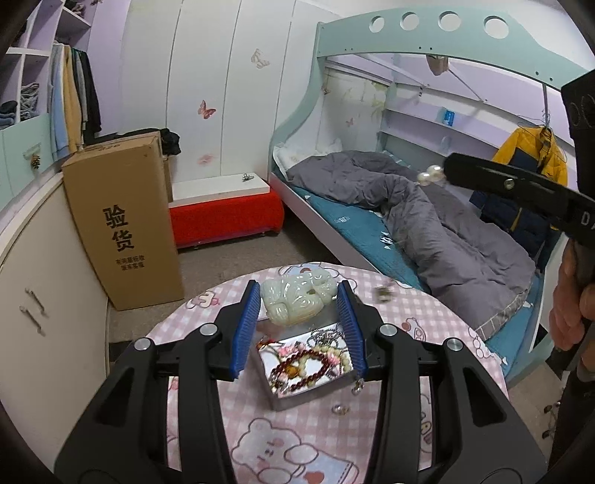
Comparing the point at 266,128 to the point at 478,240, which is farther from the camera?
the point at 266,128

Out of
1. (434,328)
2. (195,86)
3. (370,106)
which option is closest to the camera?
(434,328)

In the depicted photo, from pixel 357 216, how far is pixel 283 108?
3.192 ft

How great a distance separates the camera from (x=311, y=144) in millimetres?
1781

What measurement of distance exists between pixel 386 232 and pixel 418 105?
1375 millimetres

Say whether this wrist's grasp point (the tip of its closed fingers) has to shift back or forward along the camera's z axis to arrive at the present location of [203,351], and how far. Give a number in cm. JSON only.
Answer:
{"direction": "back", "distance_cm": 6.5}

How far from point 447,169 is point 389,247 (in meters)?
0.951

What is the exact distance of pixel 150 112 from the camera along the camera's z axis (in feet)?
3.543

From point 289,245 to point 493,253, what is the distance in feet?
4.233

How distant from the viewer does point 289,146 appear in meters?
1.677

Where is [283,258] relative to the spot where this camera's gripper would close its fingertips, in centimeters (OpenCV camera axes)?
(-10.2, 15.1, 136.0)

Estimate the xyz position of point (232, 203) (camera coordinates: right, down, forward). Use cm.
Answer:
(-40.0, -16.2, 134.6)

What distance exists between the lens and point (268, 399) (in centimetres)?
20.3

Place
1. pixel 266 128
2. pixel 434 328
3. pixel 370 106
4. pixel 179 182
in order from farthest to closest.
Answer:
1. pixel 370 106
2. pixel 266 128
3. pixel 179 182
4. pixel 434 328

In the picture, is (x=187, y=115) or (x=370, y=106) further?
(x=370, y=106)

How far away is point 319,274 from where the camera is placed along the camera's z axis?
135mm

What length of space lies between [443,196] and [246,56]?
5.104 ft

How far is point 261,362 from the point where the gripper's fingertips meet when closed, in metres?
0.113

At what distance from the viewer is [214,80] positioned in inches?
46.51

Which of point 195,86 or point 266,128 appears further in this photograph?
point 266,128

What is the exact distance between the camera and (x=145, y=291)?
94.8 cm

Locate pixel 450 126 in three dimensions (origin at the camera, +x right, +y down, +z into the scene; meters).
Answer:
(1.162, -0.790, 1.350)

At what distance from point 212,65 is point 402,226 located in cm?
145.5

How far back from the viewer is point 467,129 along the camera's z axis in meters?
1.288

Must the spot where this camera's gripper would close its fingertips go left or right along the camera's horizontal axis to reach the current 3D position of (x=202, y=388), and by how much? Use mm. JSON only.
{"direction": "left", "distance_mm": 28}

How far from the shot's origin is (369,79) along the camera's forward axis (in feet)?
5.455

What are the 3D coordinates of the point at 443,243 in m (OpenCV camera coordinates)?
(0.549, 0.052, 0.752)
